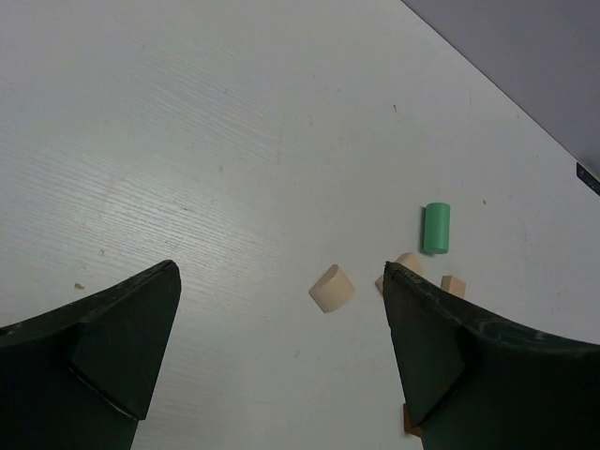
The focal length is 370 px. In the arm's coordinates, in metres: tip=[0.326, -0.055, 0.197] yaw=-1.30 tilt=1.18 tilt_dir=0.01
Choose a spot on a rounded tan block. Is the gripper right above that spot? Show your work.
Rounded tan block: at (334, 290)
Where the gripper would land: (168, 290)
Gap right in the image ≈ 0.153 m
Gap up in the image ≈ 0.003 m
Image right, in the arm's axes = (cos(yaw), sin(yaw)) = (cos(-1.30), sin(-1.30)) = (0.267, -0.964)
Image up, in the arm's axes = (-sin(yaw), cos(yaw)) = (0.964, 0.267)
Move = gap right × image right + gap up × image up = 0.153 × (0.267, -0.964) + 0.003 × (0.964, 0.267) = (0.044, -0.147) m
Goal = tip + move = (0.326, -0.055) + (0.044, -0.147) = (0.370, -0.202) m
Distance to move = √(0.044² + (-0.147)²) = 0.153 m
Lined up (within 0.02 m)? 0.153 ≥ 0.02, so no
